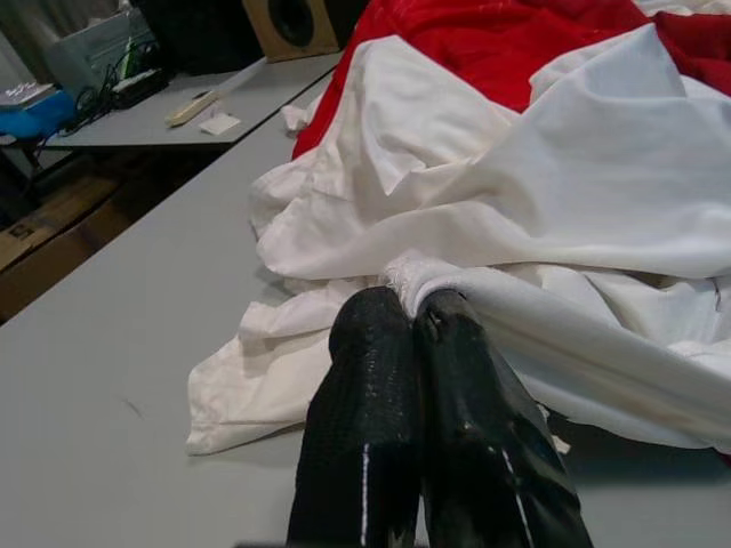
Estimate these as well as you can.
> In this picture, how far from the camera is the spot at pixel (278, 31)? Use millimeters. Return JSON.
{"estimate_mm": 980}
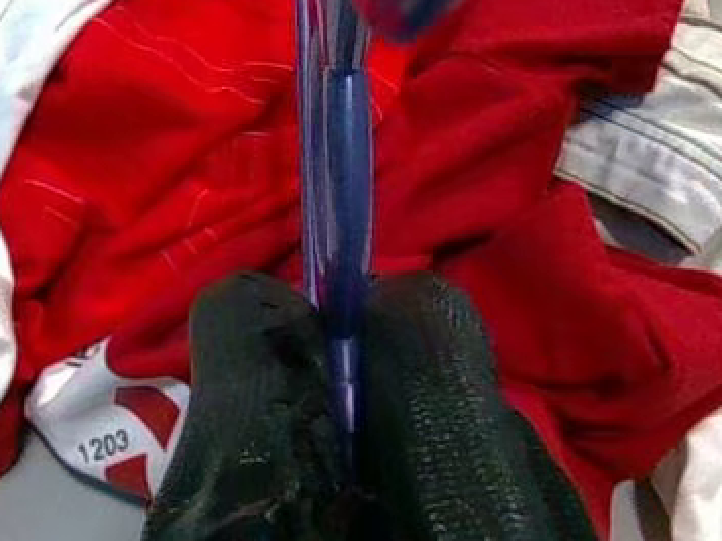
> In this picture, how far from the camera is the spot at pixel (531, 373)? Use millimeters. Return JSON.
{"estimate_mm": 266}
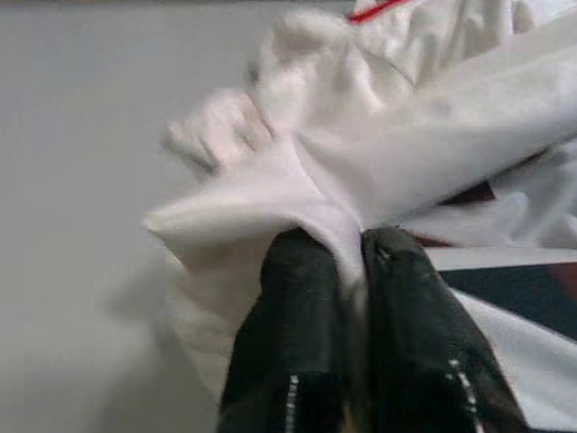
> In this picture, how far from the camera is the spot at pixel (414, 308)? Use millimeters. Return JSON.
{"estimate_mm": 66}
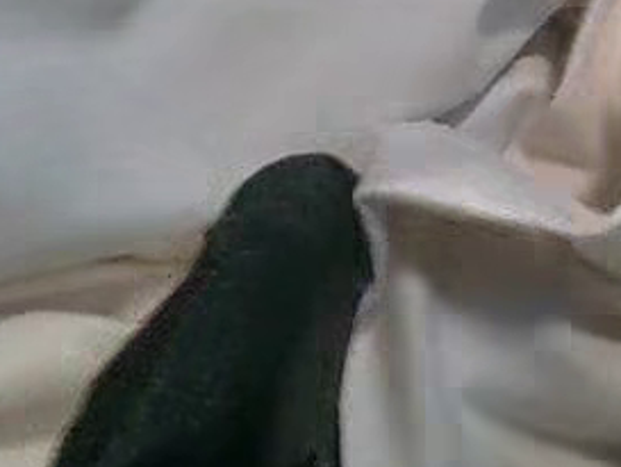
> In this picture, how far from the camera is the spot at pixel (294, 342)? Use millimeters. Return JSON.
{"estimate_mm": 75}
